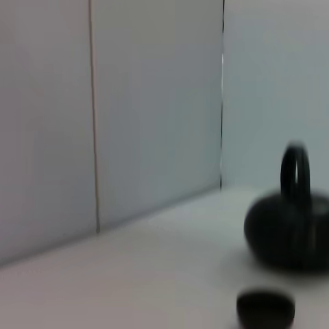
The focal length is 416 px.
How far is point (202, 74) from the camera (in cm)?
87.9
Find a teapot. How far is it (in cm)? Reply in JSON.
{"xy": [299, 231], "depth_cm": 45.1}
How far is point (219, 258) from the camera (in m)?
0.542
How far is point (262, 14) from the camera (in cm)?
90.0
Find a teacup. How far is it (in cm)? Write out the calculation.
Location: (265, 309)
Edge pixels: (236, 308), (295, 308)
Size in pixels = 295 - 236 = 59 px
Real size ≈ 4.9 cm
Depth = focal length · real size / size in pixels = 416 · 4.9 / 59 = 34.5 cm
